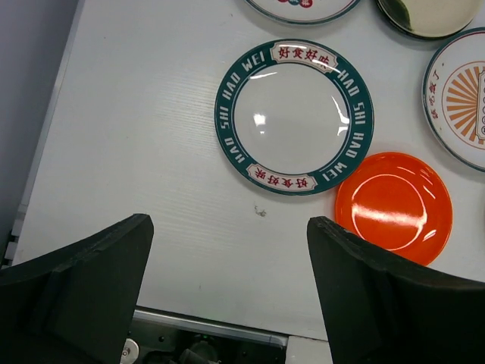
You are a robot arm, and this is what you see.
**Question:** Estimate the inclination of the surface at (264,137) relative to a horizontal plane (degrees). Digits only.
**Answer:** 1

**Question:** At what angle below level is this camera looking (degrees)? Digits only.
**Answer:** 84

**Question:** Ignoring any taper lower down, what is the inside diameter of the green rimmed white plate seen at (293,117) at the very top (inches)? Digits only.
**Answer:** 7.4

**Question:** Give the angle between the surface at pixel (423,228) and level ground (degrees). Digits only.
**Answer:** 7

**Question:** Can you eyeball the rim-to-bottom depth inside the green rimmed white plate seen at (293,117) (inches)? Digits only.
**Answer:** 0.7

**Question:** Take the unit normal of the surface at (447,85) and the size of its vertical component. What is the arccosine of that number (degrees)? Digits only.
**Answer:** 2

